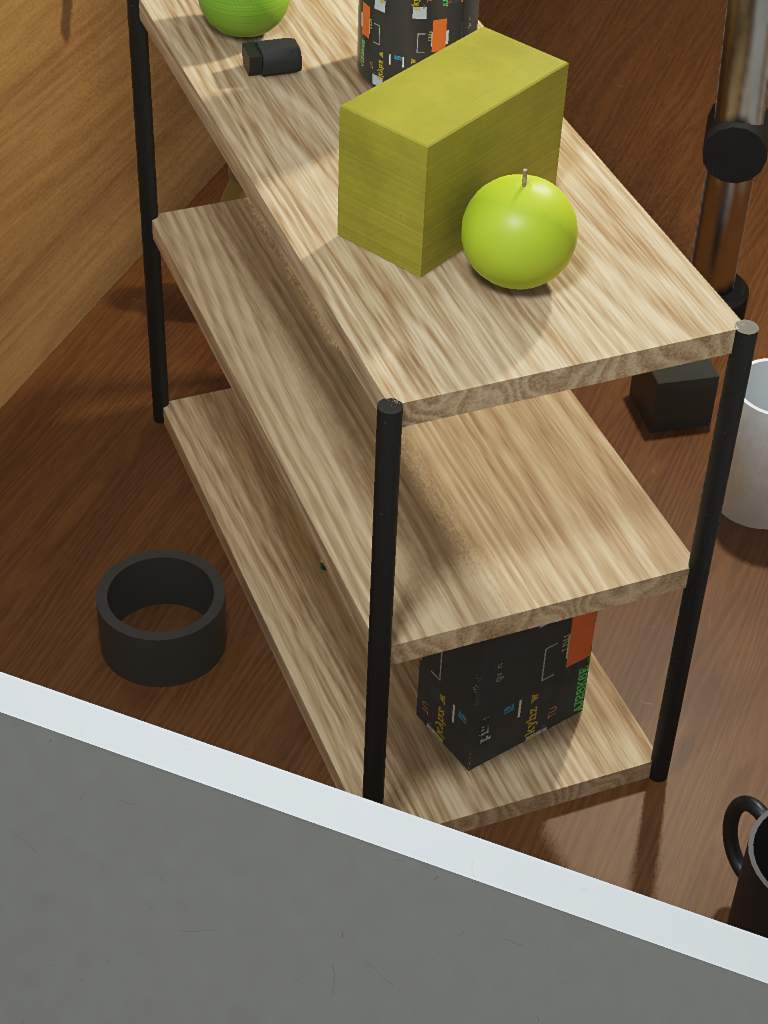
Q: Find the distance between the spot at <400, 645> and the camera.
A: 1.11 m or so.
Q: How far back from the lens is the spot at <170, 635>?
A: About 1.32 m.
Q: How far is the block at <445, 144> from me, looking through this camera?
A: Estimated at 1.02 m.
